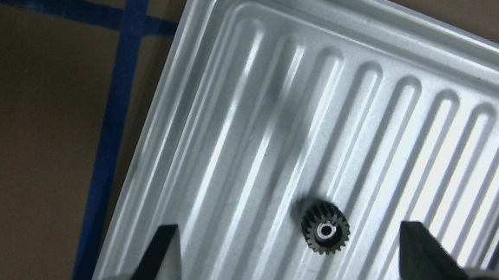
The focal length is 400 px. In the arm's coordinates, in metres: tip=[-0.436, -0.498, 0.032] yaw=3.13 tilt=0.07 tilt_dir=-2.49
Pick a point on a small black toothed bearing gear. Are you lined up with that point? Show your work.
Small black toothed bearing gear: at (326, 230)
Spot straight below the gripper: (277, 203)
Error right in the image ≈ 0.023 m
Error up in the image ≈ -0.012 m
Image right, in the arm's axes = (cos(yaw), sin(yaw)) = (cos(3.13), sin(3.13)) = (-1.000, 0.012)
Image up, in the arm's axes = (-sin(yaw), cos(yaw)) = (-0.012, -1.000)
Move = error right × image right + error up × image up = 0.023 × (-1.000, 0.012) + (-0.012) × (-0.012, -1.000) = (-0.023, 0.012) m
Goal = tip + move = (-0.436, -0.498) + (-0.023, 0.012) = (-0.459, -0.486) m
Distance to move = √((-0.023)² + 0.012²) = 0.026 m
Lined up (within 0.02 m)? 0.026 ≥ 0.02, so no
